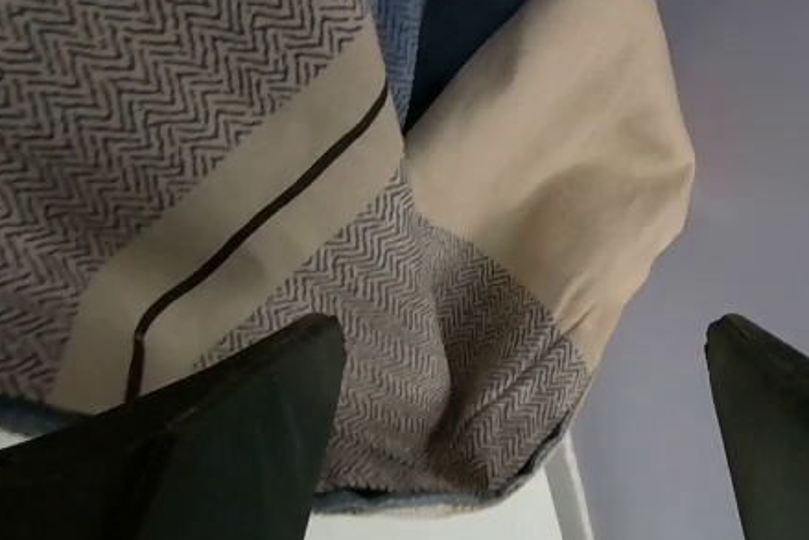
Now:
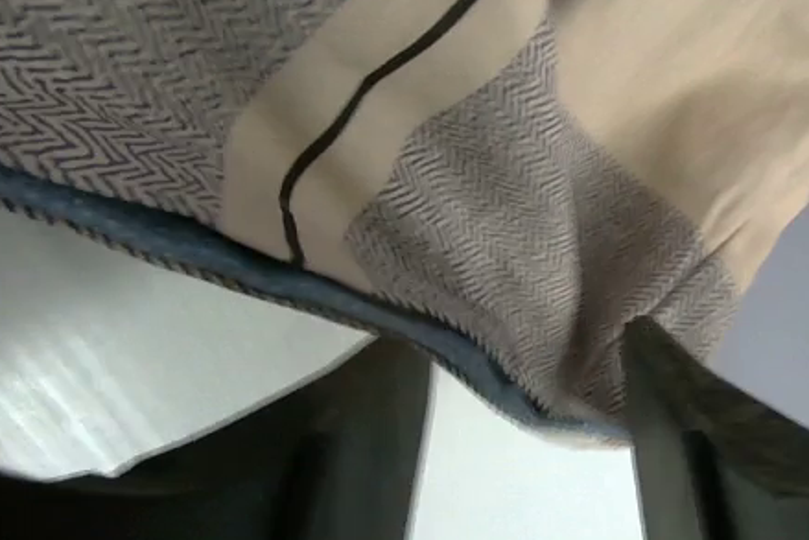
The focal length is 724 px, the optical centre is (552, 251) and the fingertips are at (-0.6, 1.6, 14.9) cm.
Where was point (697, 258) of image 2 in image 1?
[550, 340]
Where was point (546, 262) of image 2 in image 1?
[411, 366]
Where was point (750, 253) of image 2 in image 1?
[599, 331]
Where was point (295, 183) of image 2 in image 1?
[153, 321]
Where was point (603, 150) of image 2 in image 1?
[471, 246]
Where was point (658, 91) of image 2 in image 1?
[517, 192]
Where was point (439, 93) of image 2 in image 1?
[298, 242]
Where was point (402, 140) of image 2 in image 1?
[265, 293]
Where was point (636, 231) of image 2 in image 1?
[502, 314]
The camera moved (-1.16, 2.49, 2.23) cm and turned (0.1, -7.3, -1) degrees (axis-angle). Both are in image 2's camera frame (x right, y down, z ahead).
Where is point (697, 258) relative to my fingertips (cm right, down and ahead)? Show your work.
Match in image 1: (550, 340)
Lens distortion: small
Without the rotation = (550, 340) rotated by (-0.1, 7.3, 1) degrees = (641, 343)
Shift in y = 343 - 258 = 85 px
Pixels from centre = 343 - 251 = 92 px
Depth = (focal length * move down - pixels from centre * move ahead) / shift = (724 * 2.49 - 92 * 2.23) / 85 = (1802.76 - 205.16) / 85 = 1597.6 / 85 = 18.8 cm
Right of the camera = (x - centre x) * depth / focal length = (697 - 552) * 18.8 / 724 = 3.8 cm
Down from the camera = (y - centre y) * depth / focal length = (258 - 251) * 18.8 / 724 = 0.2 cm
From the fingertips = (right, down, depth) - fingertips = (3.8, 0.2, 18.8) - (-0.6, 1.6, 14.9) = (4.4, -1.4, 3.9) cm
Between the fingers? no
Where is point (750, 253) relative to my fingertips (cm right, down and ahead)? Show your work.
Match in image 1: (599, 331)
Lens distortion: small
Without the rotation = (599, 331) rotated by (-0.1, 7.3, 1) degrees = (691, 335)
Shift in y = 335 - 253 = 82 px
Pixels from centre = 335 - 251 = 84 px
Depth = (focal length * move down - pixels from centre * move ahead) / shift = (724 * 2.49 - 84 * 2.23) / 82 = (1802.76 - 187.32) / 82 = 1615.44 / 82 = 19.7 cm
Right of the camera = (x - centre x) * depth / focal length = (750 - 552) * 19.7 / 724 = 5.4 cm
Down from the camera = (y - centre y) * depth / focal length = (253 - 251) * 19.7 / 724 = 0.1 cm
From the fingertips = (right, down, depth) - fingertips = (5.4, 0.1, 19.7) - (-0.6, 1.6, 14.9) = (6.0, -1.5, 4.8) cm
Between the fingers? no
